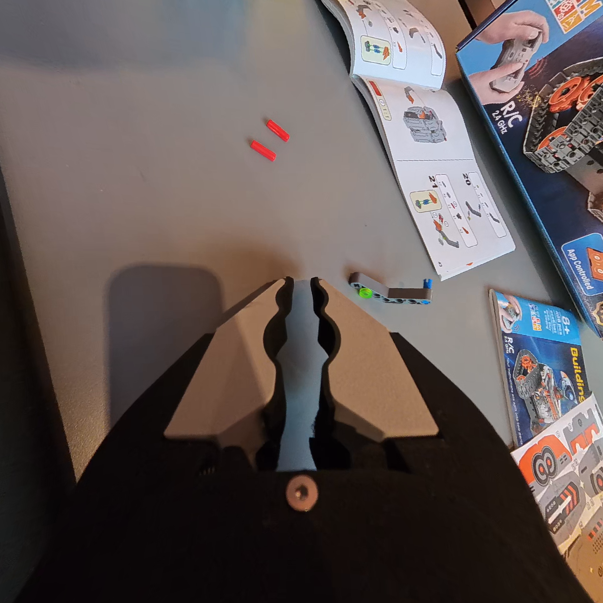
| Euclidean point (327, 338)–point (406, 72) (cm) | 28.6 |
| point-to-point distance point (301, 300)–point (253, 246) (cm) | 4.1 |
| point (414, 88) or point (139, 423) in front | point (139, 423) |
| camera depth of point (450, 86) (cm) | 30.1 |
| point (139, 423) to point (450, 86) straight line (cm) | 41.2 |
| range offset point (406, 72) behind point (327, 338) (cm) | 14.8 |
